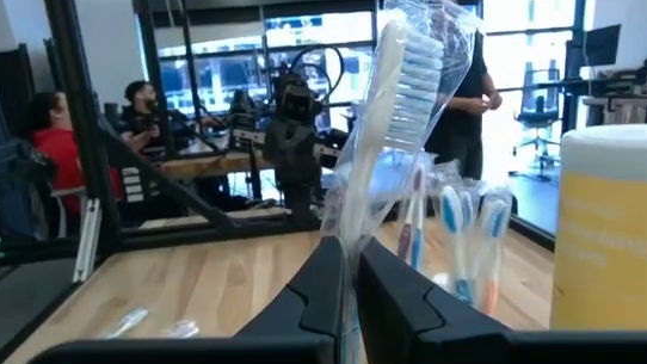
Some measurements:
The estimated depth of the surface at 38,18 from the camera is 332.0 cm.
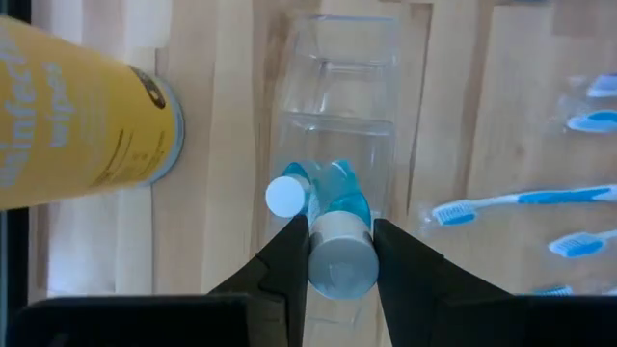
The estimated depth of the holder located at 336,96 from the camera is 26.9 cm.
